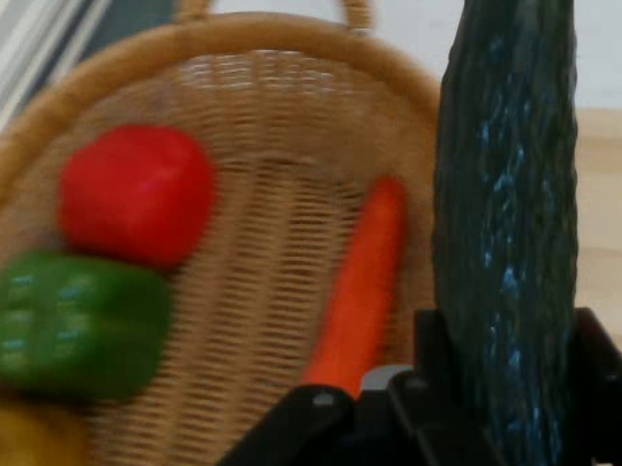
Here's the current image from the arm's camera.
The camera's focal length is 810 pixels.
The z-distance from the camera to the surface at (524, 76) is 154 mm.
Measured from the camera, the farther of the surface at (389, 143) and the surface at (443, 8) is the surface at (443, 8).
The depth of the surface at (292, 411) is 131 mm.
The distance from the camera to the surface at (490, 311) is 155 mm.
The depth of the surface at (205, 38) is 444 mm.
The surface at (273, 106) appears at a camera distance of 466 mm.
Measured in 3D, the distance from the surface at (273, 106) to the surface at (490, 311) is 328 mm.
